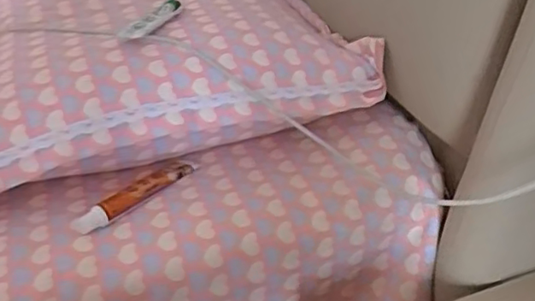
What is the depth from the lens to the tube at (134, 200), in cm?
50.8
